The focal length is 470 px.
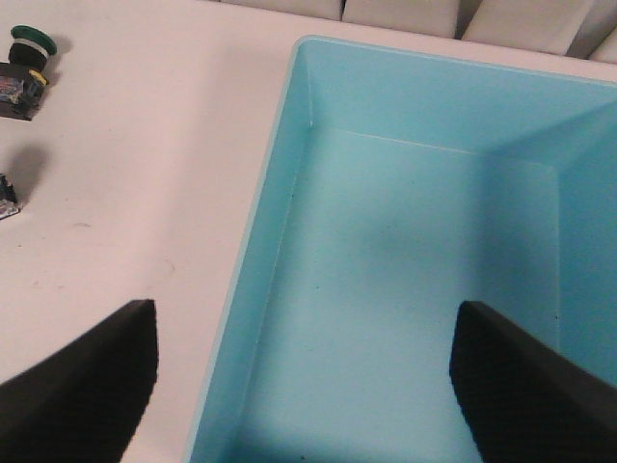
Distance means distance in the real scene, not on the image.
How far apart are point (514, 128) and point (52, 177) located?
38.1 centimetres

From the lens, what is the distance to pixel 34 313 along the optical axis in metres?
0.366

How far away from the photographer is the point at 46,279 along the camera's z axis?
37.5 centimetres

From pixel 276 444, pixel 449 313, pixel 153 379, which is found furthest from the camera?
pixel 449 313

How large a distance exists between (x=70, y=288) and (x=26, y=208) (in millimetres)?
82

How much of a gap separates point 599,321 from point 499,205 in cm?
11.7

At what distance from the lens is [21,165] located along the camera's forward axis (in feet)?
1.350

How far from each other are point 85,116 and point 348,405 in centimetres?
33.3

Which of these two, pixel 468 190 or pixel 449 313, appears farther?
pixel 468 190

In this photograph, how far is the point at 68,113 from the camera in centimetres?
43.1

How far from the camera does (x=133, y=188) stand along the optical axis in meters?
0.405

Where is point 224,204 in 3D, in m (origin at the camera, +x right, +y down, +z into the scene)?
(-0.069, -0.014, 0.401)

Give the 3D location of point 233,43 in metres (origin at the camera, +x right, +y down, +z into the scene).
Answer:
(-0.069, -0.171, 0.462)

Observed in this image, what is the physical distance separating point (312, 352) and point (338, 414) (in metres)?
0.045

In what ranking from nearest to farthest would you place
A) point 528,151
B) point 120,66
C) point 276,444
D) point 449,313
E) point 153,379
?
point 153,379 < point 276,444 < point 449,313 < point 528,151 < point 120,66

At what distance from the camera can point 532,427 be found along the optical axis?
0.083m

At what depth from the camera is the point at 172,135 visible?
42.5 centimetres

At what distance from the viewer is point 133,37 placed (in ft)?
1.523

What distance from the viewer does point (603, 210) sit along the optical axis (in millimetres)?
330

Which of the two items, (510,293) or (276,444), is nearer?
(276,444)

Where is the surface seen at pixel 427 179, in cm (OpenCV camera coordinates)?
(10.3, -3.4, 40.2)

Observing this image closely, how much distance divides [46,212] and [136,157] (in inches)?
3.33

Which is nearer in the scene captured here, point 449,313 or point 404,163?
point 449,313
